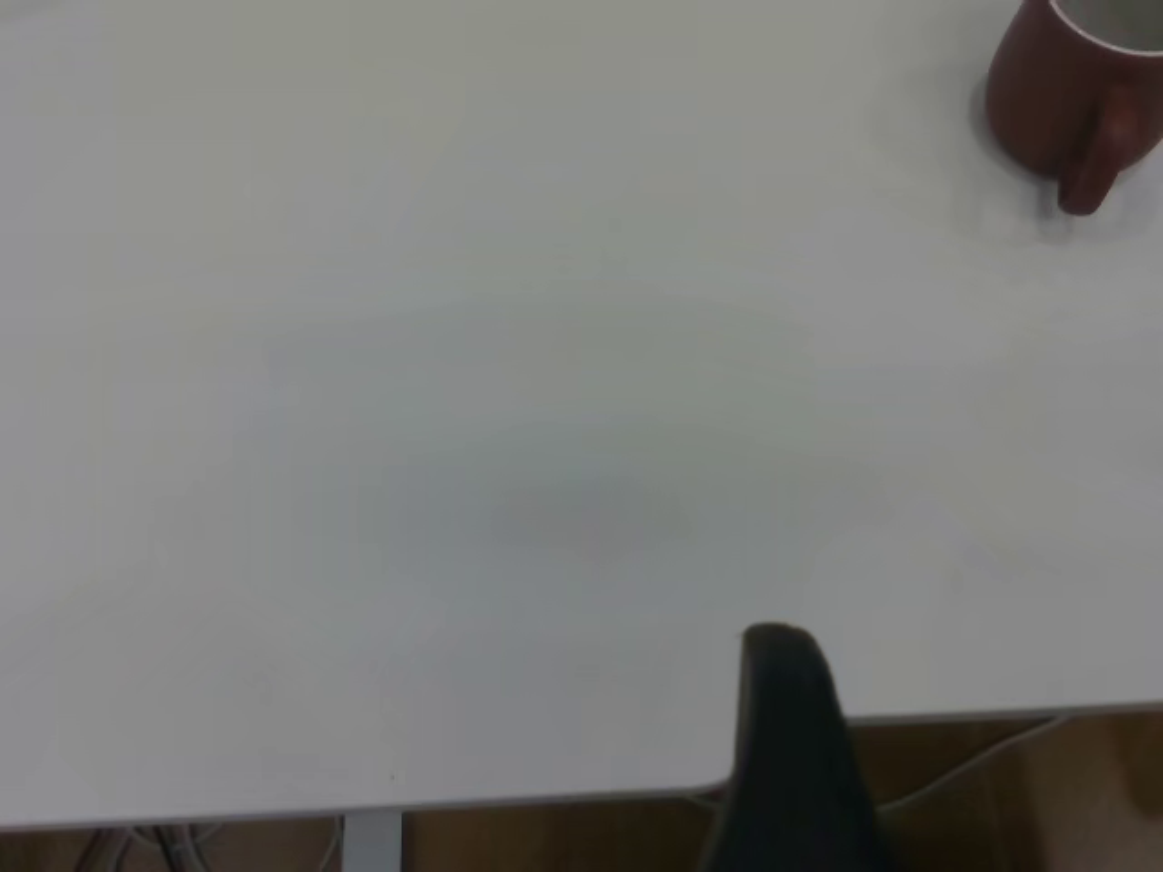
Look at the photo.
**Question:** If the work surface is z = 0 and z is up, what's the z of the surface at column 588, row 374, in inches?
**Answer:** 0.0

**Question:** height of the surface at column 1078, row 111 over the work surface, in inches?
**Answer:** 2.1

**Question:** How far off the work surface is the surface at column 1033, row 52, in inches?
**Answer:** 2.5

